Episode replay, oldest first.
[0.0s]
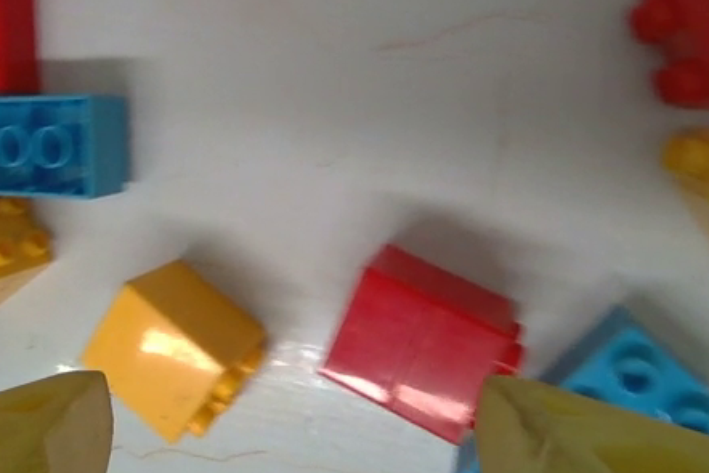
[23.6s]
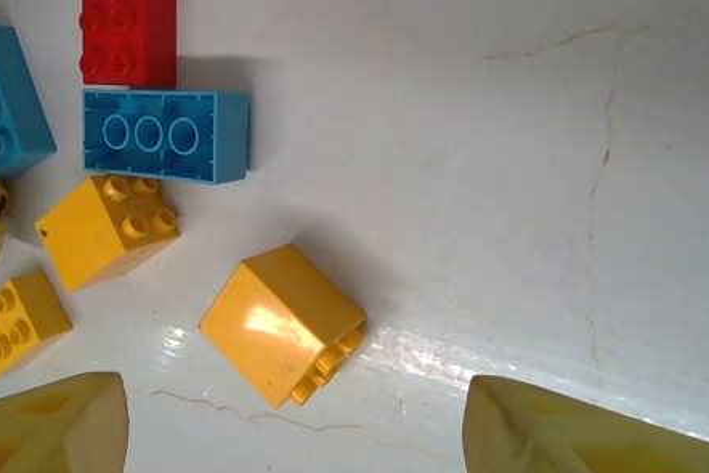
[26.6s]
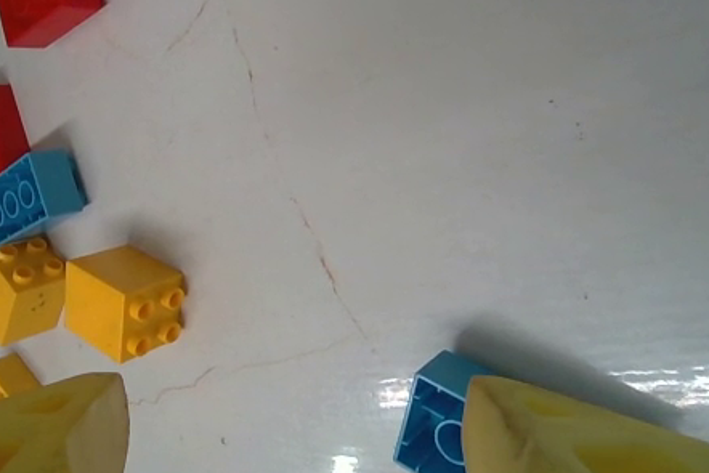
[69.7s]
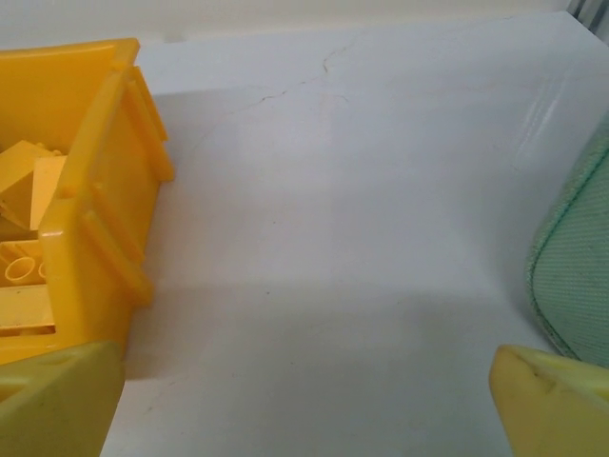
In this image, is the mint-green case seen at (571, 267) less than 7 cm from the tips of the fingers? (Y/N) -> N
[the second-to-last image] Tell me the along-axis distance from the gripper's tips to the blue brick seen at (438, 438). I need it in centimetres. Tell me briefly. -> Something like 5.6 cm.
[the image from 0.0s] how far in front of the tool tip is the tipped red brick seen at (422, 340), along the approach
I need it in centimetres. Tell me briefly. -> 5.0 cm ahead.
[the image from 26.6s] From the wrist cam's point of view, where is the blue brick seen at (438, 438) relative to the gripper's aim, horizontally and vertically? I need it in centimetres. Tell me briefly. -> Just 4.1 cm to the right and 7.2 cm down.
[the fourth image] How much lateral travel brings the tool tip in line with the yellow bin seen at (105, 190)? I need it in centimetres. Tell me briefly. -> 8.1 cm to the left or so.
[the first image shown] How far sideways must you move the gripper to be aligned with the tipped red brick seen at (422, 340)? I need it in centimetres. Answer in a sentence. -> I'd say 3.1 cm to the right.
